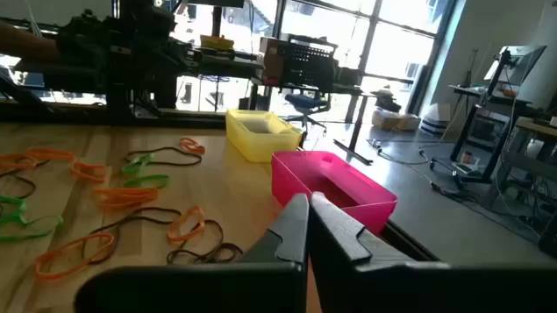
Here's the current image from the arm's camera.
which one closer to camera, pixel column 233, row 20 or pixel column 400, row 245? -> Pixel column 400, row 245
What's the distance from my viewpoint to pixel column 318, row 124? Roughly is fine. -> Around 12 feet
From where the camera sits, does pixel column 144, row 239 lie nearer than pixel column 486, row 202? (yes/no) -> Yes
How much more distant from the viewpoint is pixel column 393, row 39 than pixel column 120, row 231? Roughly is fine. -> Around 13 feet
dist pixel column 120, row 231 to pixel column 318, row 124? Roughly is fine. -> Around 12 feet
